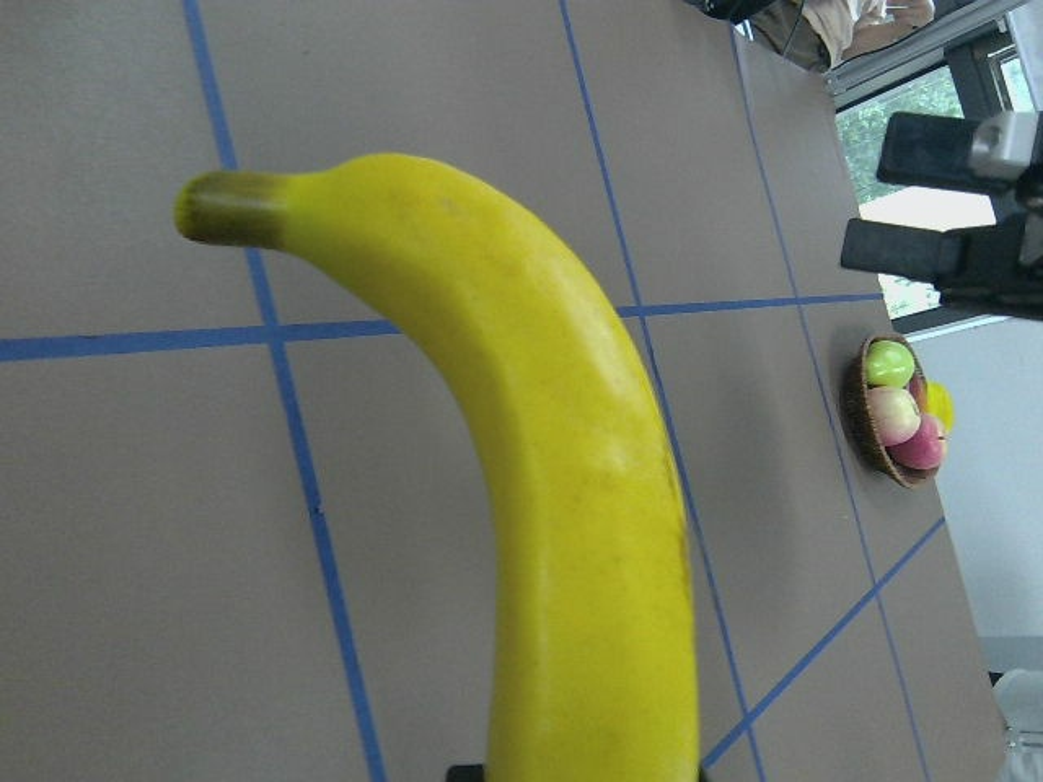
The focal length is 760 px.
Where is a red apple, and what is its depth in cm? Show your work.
Pixel: (921, 452)
Edges: (905, 465), (943, 427)
Size in the image = √((943 - 905)² + (465 - 427)²) = 54 px
Physical size ≈ 7.9 cm
Depth = focal length × physical size / size in the image = 760 × 7.9 / 54 = 111.2 cm
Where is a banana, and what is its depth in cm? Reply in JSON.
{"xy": [595, 704], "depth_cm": 11.9}
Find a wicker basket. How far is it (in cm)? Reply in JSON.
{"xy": [856, 390], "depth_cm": 107.4}
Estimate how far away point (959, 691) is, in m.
1.166
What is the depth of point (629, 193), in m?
0.758
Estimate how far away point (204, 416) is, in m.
0.394
